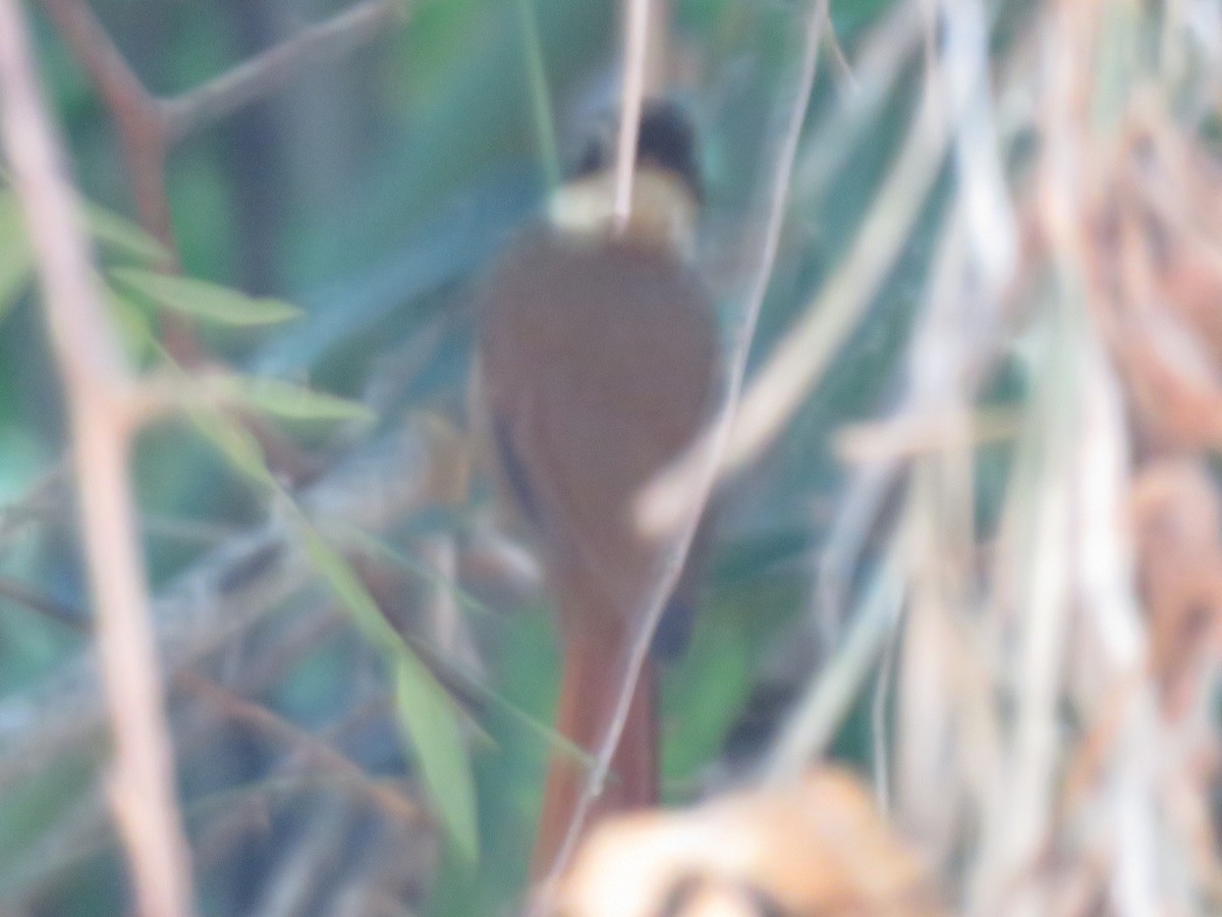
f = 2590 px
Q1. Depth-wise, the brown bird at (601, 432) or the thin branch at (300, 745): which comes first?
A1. the thin branch

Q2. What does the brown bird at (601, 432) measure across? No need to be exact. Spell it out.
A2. five centimetres

